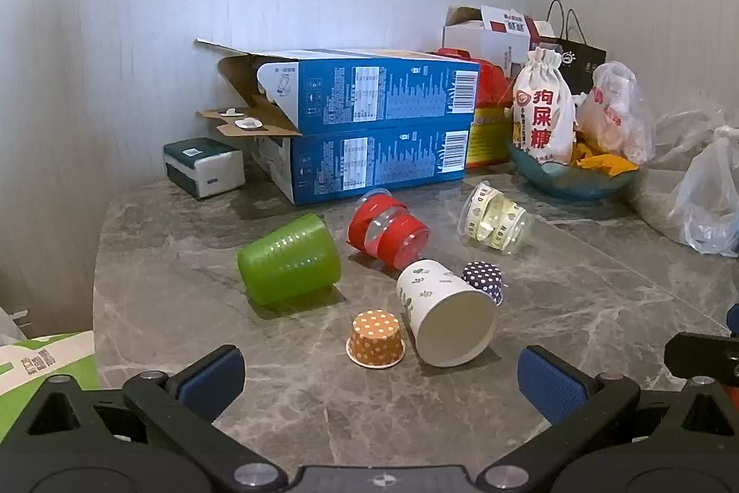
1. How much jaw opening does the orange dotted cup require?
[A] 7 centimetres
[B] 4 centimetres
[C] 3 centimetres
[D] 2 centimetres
B
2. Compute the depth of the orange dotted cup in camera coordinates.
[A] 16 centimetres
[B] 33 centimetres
B
